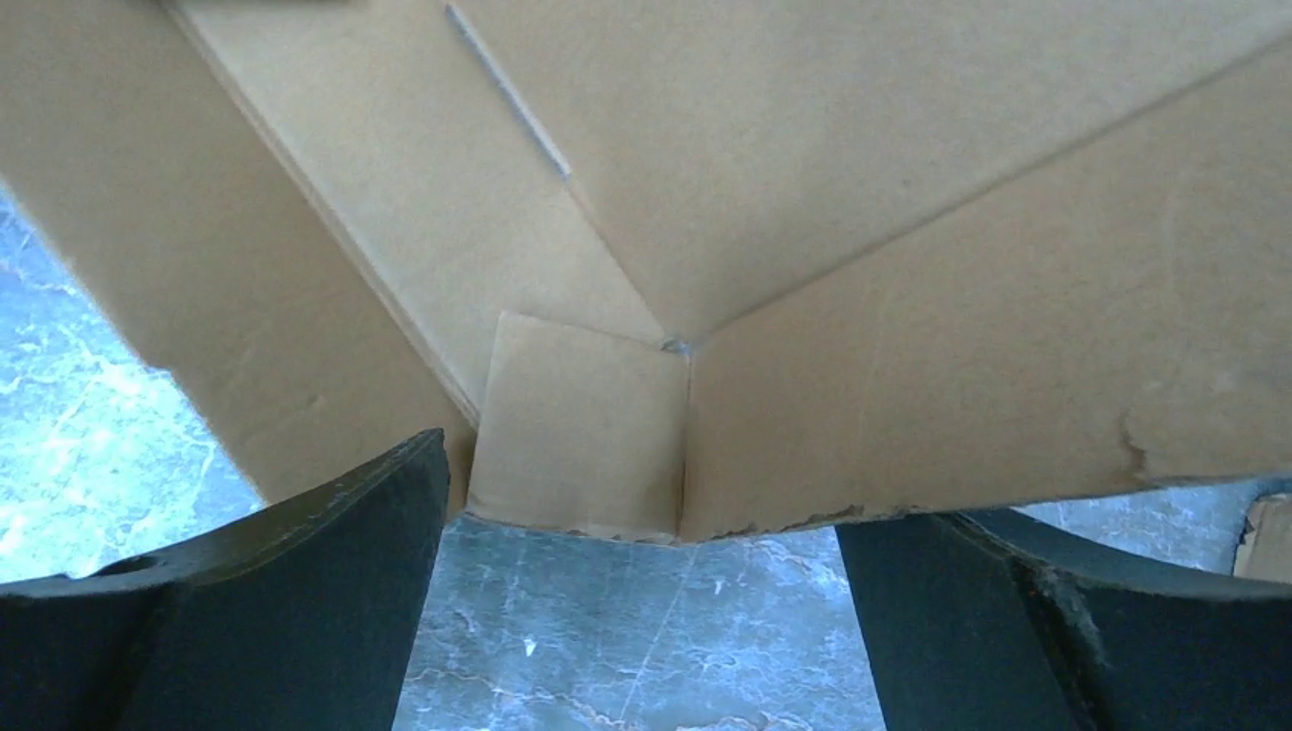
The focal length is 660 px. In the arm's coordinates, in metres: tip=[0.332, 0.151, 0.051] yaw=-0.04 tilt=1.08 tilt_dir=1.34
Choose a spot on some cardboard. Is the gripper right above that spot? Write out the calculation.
Cardboard: pixel (267, 159)
Going straight down, the gripper lands at: (607, 445)
Gap right in the image: about -0.086 m
Gap up in the image: about 0.070 m
Image right, in the arm's axes = (cos(yaw), sin(yaw)) = (cos(-0.04), sin(-0.04)) = (0.999, -0.040)
Image up, in the arm's axes = (-sin(yaw), cos(yaw)) = (0.040, 0.999)
Move = gap right * image right + gap up * image up = -0.086 * (0.999, -0.040) + 0.070 * (0.040, 0.999) = (-0.083, 0.073) m
Goal = tip + move = (0.332, 0.151) + (-0.083, 0.073) = (0.249, 0.224) m
Length of the move = sqrt((-0.083)^2 + 0.073^2) = 0.111 m
Lined up (within 0.02 m)? 0.111 >= 0.02, so no
